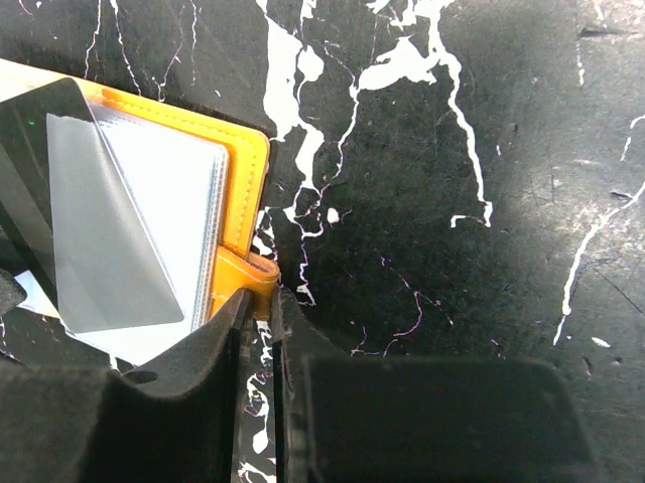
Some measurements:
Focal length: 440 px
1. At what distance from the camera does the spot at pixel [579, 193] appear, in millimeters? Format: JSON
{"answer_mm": 111}
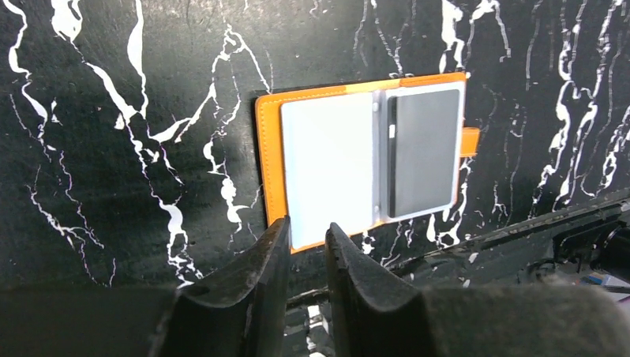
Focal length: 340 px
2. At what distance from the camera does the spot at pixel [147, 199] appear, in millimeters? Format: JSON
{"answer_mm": 183}
